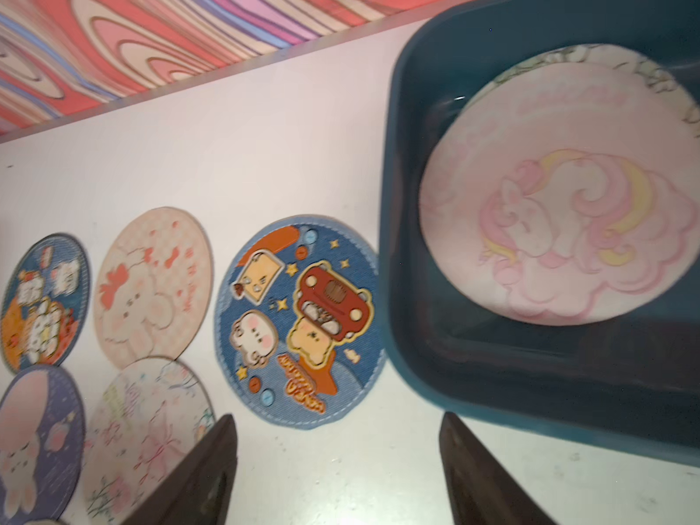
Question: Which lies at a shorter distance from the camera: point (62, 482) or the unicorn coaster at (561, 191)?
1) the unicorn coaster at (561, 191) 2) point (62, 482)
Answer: 1

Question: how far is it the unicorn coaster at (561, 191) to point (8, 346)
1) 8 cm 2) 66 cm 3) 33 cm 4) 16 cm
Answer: 2

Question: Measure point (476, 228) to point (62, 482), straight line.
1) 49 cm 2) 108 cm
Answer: 1

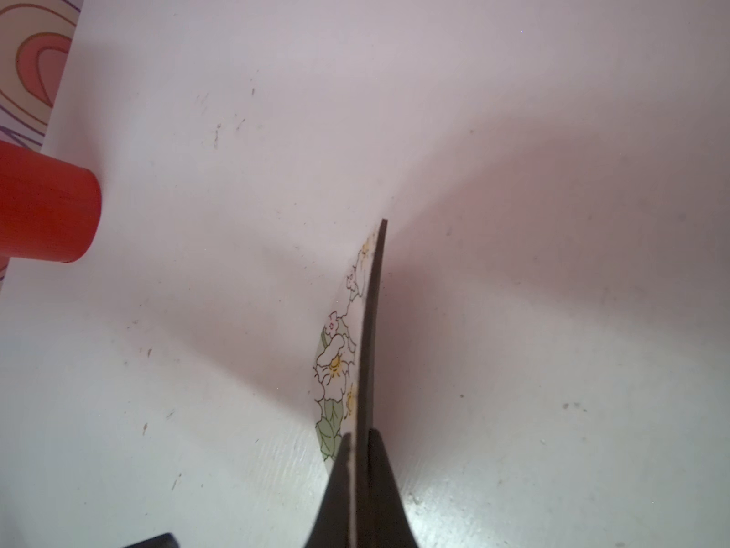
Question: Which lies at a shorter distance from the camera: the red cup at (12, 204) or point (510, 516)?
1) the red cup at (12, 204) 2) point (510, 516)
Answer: 2

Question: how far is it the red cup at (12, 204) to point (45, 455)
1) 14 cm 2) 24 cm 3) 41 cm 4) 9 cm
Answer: 2

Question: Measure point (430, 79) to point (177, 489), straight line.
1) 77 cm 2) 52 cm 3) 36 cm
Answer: 3

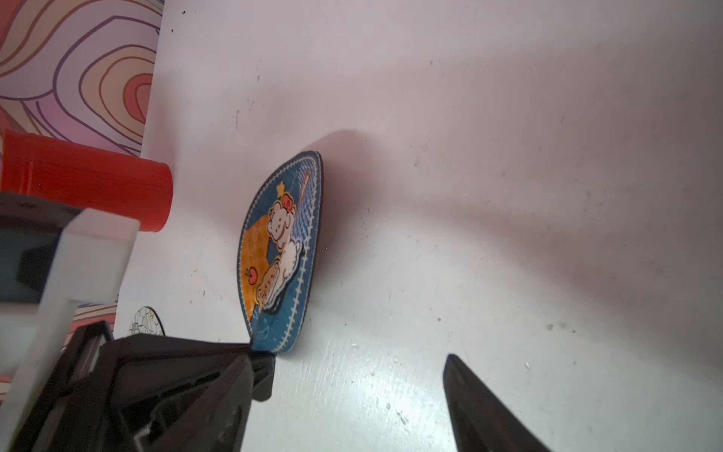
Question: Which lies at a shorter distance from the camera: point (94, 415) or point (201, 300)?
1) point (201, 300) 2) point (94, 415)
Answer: 2

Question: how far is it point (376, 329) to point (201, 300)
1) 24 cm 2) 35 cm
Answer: 1

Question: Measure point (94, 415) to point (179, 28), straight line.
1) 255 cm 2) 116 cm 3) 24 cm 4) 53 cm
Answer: 4

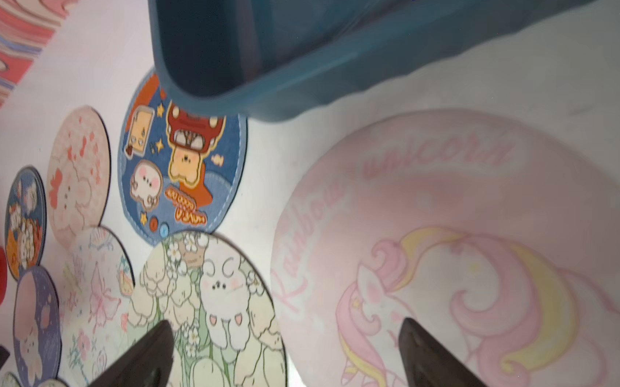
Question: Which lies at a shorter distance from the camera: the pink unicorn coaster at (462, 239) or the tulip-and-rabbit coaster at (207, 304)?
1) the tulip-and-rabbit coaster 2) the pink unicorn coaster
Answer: 2

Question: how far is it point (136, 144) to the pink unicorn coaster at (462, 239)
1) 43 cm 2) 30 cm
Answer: 2

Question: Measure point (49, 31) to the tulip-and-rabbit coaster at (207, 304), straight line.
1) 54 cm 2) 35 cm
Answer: 1

